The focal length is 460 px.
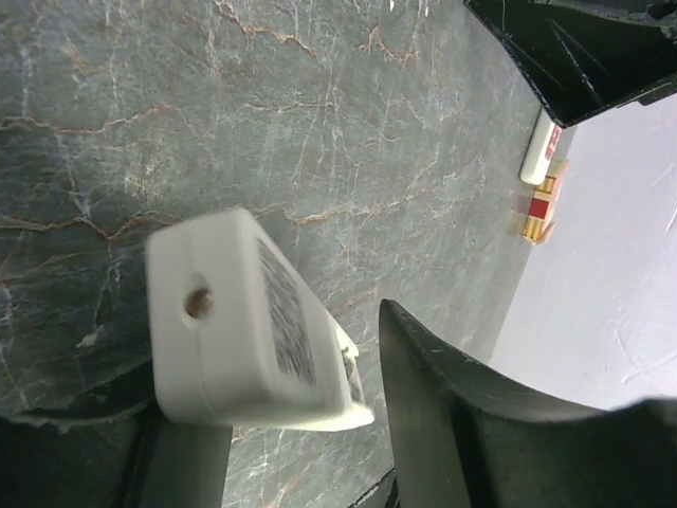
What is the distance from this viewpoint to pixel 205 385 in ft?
0.224

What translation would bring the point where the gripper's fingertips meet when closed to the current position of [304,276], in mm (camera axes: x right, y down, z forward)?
(-4, -10, 32)

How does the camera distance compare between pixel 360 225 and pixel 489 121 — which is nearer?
pixel 360 225

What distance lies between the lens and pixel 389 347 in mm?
123

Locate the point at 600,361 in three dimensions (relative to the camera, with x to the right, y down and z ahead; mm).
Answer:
(400, 164, 716)

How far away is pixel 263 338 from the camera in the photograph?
72mm

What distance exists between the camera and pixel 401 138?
21.3 cm

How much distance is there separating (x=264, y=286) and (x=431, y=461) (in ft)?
0.139

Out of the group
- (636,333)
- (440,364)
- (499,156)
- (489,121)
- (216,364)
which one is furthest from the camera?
(636,333)

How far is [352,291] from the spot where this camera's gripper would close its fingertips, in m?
0.075

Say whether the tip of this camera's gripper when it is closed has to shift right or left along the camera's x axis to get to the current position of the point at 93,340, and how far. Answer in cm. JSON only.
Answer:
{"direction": "left", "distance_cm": 5.0}

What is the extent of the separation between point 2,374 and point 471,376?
9.5 cm

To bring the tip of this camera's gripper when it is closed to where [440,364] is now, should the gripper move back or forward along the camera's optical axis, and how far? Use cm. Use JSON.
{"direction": "back", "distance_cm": 5.6}

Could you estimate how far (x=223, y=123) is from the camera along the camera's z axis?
0.395 ft

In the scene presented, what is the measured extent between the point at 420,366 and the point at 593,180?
76.0 cm

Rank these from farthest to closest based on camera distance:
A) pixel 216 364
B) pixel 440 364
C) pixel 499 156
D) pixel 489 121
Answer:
pixel 499 156
pixel 489 121
pixel 440 364
pixel 216 364

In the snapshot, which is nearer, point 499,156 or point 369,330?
point 369,330

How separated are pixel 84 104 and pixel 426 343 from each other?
8.9 centimetres

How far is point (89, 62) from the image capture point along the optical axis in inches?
3.40

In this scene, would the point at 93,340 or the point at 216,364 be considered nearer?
the point at 216,364

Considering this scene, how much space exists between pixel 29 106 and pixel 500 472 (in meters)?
0.096

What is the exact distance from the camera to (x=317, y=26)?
13.9cm

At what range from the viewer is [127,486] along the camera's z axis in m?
0.059

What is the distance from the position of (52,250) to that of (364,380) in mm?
216

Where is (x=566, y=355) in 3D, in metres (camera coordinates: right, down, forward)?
(0.358, 0.159, 0.736)

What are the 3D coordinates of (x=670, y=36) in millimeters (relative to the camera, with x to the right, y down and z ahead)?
(128, -84, 182)

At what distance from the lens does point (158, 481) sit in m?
0.066
